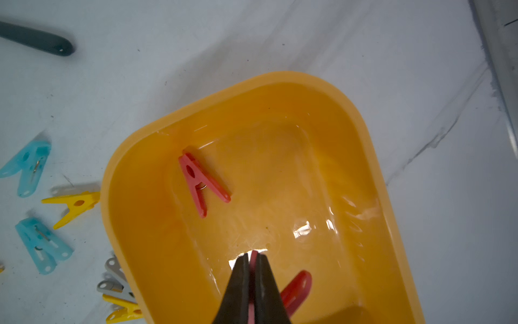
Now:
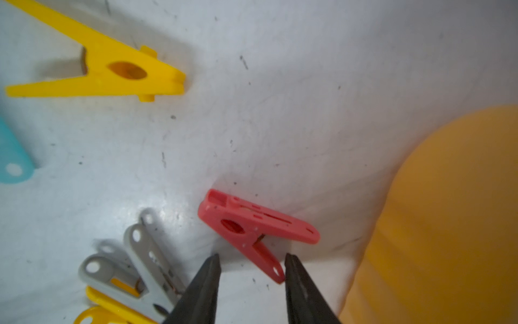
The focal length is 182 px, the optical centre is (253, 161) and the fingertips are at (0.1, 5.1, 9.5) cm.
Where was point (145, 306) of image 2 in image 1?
[125, 295]
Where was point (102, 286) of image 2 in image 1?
[107, 291]
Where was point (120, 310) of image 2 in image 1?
[117, 301]
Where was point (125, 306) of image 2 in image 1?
[118, 298]
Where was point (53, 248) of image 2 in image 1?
[89, 284]
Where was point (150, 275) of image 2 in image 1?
[122, 279]
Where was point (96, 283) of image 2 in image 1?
[105, 291]
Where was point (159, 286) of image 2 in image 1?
[127, 283]
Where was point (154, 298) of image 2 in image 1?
[127, 289]
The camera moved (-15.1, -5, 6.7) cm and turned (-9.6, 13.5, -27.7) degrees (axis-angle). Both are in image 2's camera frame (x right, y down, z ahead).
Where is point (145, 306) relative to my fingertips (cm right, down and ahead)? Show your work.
Match in image 1: (125, 295)
Lens distortion: small
Without the rotation = (125, 295) rotated by (9.6, -13.5, 27.7) degrees = (9, 187)
Shift in x = 9 - 145 = -136 px
Pixels from centre = 9 - 253 = -244 px
Depth = (focal length * move right - pixels from centre * move ahead) / shift = (182 * (-15.1) - (-244) * 6.7) / (-136) = (-2748.2 - (-1634.8)) / (-136) = -1113.4 / (-136) = 8.2 cm
Right of the camera ≈ -4.9 cm
Down from the camera ≈ 6.1 cm
Offset = (right, down, depth) - fingertips = (-4.9, 6.1, 8.2) - (0.1, 5.1, 9.5) = (-5.0, 1.0, -1.3) cm
Between the fingers? maybe
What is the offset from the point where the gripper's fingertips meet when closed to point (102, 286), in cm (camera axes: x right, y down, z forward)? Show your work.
Match in image 1: (107, 291)
Lens distortion: small
Without the rotation = (107, 291) rotated by (9.6, -13.5, 27.7) degrees = (-16, 174)
Shift in x = -16 - 102 = -118 px
Pixels from centre = -16 - 253 = -269 px
Depth = (focal length * move right - pixels from centre * move ahead) / shift = (182 * (-15.1) - (-269) * 6.7) / (-118) = (-2748.2 - (-1802.3)) / (-118) = -945.9 / (-118) = 8.0 cm
Right of the camera ≈ -6.7 cm
Down from the camera ≈ 5.2 cm
Offset = (right, down, depth) - fingertips = (-6.7, 5.2, 8.0) - (0.1, 5.1, 9.5) = (-6.8, 0.1, -1.5) cm
Between the fingers? no
